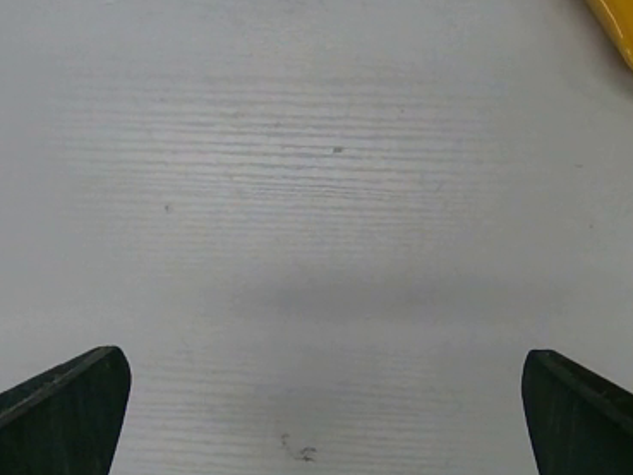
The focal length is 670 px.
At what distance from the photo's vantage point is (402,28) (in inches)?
11.07

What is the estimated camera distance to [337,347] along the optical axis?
0.922ft

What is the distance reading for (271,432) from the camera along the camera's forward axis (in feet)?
0.923

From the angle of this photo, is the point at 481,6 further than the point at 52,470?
Yes

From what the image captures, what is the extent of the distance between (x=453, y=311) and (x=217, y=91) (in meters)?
0.134

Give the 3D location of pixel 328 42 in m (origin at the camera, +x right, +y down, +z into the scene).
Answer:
(0.005, -0.080, 0.282)

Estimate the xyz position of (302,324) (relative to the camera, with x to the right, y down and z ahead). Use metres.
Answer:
(-0.006, 0.037, 0.281)

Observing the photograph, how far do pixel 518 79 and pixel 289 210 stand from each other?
110mm

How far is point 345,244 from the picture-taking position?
0.923 ft

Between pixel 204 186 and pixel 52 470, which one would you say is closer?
pixel 52 470

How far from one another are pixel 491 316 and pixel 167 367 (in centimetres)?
13.9

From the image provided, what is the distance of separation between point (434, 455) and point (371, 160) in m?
0.128

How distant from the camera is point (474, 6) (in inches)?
11.06

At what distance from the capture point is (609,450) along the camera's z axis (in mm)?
96

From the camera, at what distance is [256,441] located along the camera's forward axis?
0.281 metres

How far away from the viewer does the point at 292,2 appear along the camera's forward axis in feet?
0.925

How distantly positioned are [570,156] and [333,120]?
0.330 feet

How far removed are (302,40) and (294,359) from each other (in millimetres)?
132

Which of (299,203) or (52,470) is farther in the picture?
(299,203)

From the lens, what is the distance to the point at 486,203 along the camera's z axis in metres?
0.281

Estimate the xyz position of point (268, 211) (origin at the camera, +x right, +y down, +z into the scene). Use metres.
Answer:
(-0.020, -0.010, 0.282)
